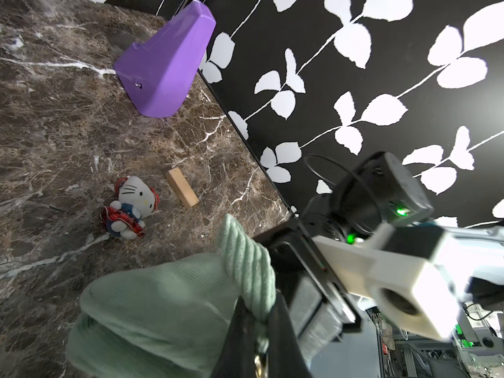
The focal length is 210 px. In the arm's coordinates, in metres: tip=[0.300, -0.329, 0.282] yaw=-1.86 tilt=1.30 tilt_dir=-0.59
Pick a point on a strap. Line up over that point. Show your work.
Strap: pixel (249, 261)
Going straight down, the gripper lands at: (85, 346)
Error right in the picture ≈ -0.020 m (measured parallel to the ground, though from here the point appears right of the landing spot)
Error up in the picture ≈ 0.009 m
Picture right, in the arm's axes = (cos(yaw), sin(yaw)) = (cos(-1.86), sin(-1.86)) = (-0.285, -0.958)
Picture up, in the arm's axes = (-sin(yaw), cos(yaw)) = (0.958, -0.285)
Move = error right × picture right + error up × picture up = -0.020 × (-0.285, -0.958) + 0.009 × (0.958, -0.285) = (0.014, 0.017) m
Target = tip + move = (0.300, -0.329) + (0.014, 0.017) = (0.314, -0.312) m
Distance to move = √(0.014² + 0.017²) = 0.022 m
Lined up already (within 0.02 m)? 0.022 ≥ 0.02, so no
